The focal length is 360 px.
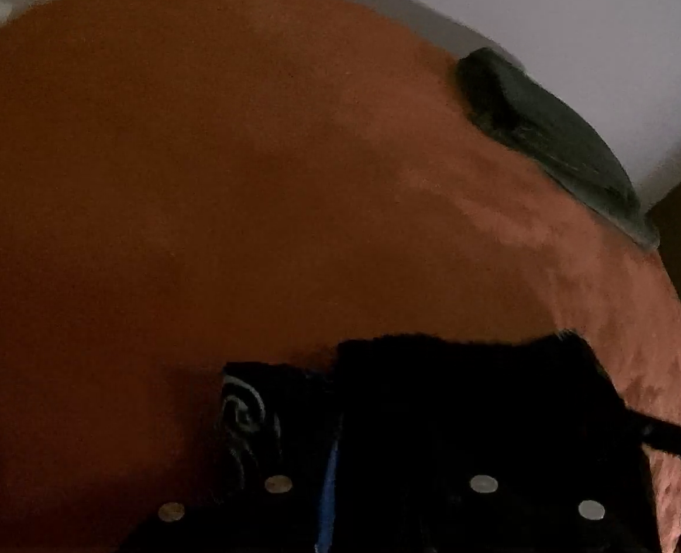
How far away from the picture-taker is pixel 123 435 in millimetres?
108

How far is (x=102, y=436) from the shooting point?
104 millimetres

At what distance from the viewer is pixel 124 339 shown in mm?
128

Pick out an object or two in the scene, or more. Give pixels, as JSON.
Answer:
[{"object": "dark pillow", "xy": [545, 142]}, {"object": "orange bedspread", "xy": [159, 207]}, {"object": "black garment", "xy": [475, 405]}]

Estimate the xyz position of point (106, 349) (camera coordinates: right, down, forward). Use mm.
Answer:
(-96, 26, 122)

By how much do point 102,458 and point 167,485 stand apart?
0.03 m

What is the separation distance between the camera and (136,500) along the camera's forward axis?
3.84 inches

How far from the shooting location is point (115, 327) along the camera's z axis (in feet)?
0.42

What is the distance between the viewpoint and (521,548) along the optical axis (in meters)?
0.05

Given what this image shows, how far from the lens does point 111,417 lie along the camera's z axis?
0.11 meters

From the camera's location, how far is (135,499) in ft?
0.32

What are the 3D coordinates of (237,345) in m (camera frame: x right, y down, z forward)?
(-0.044, 0.028, 0.147)
